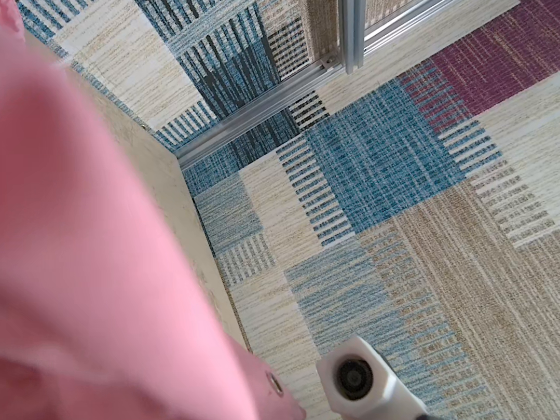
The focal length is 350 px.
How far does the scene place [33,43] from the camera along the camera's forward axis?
1.237ft

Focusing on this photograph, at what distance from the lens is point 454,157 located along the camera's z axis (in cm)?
65.1

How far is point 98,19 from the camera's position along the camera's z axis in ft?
1.399

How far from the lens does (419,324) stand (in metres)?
0.601

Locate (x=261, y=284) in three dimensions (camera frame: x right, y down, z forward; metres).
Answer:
(-0.041, 0.135, 0.668)

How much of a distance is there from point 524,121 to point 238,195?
0.492 m

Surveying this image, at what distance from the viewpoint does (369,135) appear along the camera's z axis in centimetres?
69.1

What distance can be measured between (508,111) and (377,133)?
0.650 ft

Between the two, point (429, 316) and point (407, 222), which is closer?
point (429, 316)

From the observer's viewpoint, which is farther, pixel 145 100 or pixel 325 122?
pixel 325 122

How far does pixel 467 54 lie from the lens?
2.261 feet

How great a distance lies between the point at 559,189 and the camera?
2.000 feet

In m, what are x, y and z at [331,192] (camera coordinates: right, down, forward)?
(0.091, -0.030, 0.681)

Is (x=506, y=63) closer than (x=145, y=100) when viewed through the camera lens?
No

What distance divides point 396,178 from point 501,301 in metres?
0.236

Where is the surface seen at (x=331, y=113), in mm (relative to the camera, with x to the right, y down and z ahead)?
(93, -176, 716)

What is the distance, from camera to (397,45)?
0.720 metres

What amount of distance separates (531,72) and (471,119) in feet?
0.355

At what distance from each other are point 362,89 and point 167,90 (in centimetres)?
37.2

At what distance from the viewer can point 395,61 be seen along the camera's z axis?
0.714 meters

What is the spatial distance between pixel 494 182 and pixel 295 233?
32.7cm
